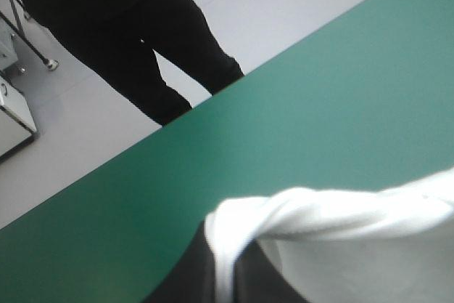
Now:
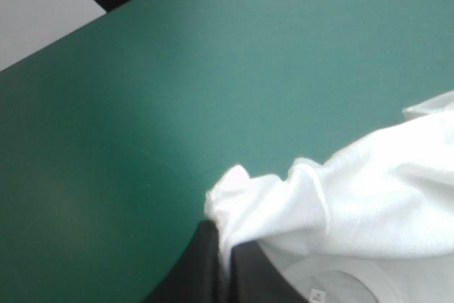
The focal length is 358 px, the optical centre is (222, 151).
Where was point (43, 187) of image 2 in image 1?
[90, 289]
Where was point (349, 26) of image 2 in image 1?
[341, 139]
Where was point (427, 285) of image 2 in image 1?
out of view
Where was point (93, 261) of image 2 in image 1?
out of view
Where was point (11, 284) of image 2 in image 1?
out of view
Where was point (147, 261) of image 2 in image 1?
out of view
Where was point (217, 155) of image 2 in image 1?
hidden
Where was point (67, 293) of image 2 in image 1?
out of view
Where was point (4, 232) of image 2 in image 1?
out of view
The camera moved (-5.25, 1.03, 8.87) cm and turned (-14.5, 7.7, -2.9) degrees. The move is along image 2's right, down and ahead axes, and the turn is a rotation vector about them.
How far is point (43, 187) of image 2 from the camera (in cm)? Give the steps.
In image 1: (90, 289)
Lens distortion: small
Corrected for the turn = (90, 289) rotated by (14.5, -7.7, 2.9) degrees = (38, 189)
Disparity in x = 38 - 43 = -5 px, too small to triangulate
Estimated depth ≈ 47.7 cm
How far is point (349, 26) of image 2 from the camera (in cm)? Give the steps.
In image 1: (341, 139)
Lens distortion: small
Corrected for the turn = (341, 139) rotated by (14.5, -7.7, 2.9) degrees = (296, 53)
Disparity in x = 296 - 349 = -53 px
Pixels from centre = 296 - 222 = 74 px
Depth = (focal length · move right - pixels from centre · move ahead) / disparity = (358 · (-5.25) - 74 · 8.87) / (-53) = (-1879.5 - 656.38) / (-53) = -2535.88 / (-53) = 47.8 cm
